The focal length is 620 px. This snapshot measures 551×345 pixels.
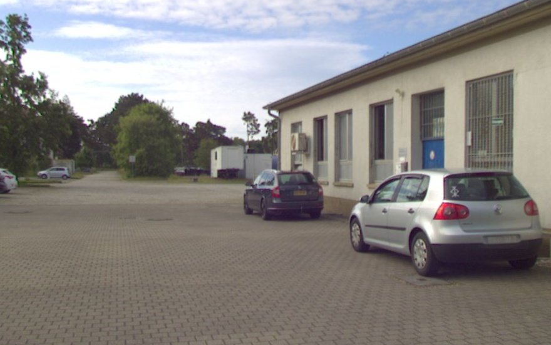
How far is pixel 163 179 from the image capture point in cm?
7906

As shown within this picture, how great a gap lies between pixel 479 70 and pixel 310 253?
4.91 m

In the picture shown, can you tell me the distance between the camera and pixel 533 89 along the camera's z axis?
36.2 ft

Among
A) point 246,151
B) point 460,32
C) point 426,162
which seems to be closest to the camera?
point 460,32

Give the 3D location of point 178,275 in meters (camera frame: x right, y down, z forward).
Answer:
(-1.44, 1.47, 9.18)

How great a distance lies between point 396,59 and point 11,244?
9507 mm

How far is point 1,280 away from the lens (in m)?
8.58

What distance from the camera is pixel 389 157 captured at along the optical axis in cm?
2022

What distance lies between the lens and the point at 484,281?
28.2 feet

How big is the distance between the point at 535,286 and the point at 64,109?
48.7 metres

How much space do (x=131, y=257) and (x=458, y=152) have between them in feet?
23.4

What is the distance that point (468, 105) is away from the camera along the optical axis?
13.1 m

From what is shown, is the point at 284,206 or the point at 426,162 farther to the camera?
the point at 284,206

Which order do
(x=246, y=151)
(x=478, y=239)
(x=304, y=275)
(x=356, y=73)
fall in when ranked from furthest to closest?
1. (x=246, y=151)
2. (x=356, y=73)
3. (x=304, y=275)
4. (x=478, y=239)

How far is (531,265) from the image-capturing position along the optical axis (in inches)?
357

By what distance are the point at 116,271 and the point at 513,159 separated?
289 inches

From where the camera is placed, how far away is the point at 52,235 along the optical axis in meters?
14.7

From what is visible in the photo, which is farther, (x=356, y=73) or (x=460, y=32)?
(x=356, y=73)

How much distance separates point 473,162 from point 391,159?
12.7 feet

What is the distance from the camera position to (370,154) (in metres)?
18.1

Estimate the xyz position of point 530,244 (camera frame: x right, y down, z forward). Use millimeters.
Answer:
(3413, 944, 8514)

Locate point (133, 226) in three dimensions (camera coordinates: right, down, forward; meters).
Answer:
(-4.24, 1.56, 18.37)
